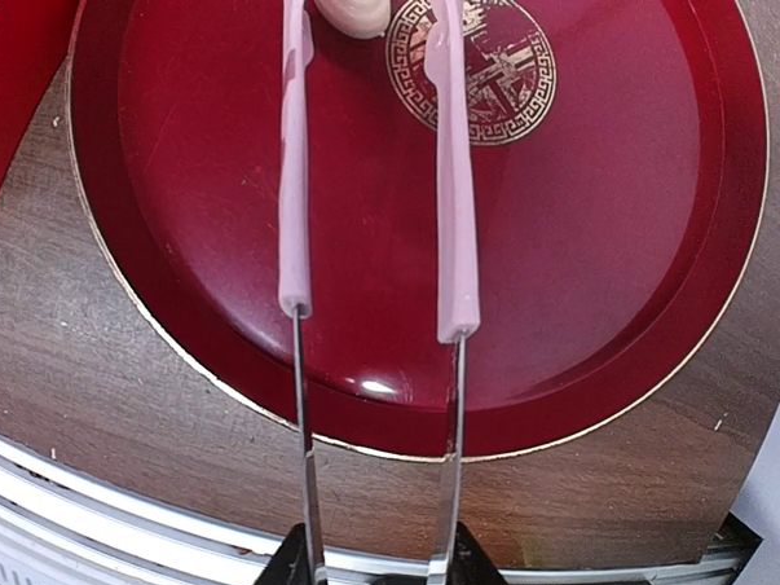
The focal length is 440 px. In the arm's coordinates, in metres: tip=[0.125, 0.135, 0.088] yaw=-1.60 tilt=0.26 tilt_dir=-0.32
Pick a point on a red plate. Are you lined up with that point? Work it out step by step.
Red plate: at (617, 113)
Spot straight below the gripper: (365, 435)
Gap right in the picture ≈ 0.112 m
Gap up in the picture ≈ 0.124 m
Picture right, in the arm's axes = (cos(yaw), sin(yaw)) = (cos(-1.60), sin(-1.60)) = (-0.029, -1.000)
Picture up, in the arm's axes = (-sin(yaw), cos(yaw)) = (1.000, -0.029)
Move = gap right * picture right + gap up * picture up = 0.112 * (-0.029, -1.000) + 0.124 * (1.000, -0.029) = (0.121, -0.116) m
Goal = tip + move = (0.125, 0.135) + (0.121, -0.116) = (0.246, 0.019) m
Distance to move = sqrt(0.121^2 + (-0.116)^2) = 0.168 m
Lined up (within 0.02 m)? 0.168 >= 0.02, so no
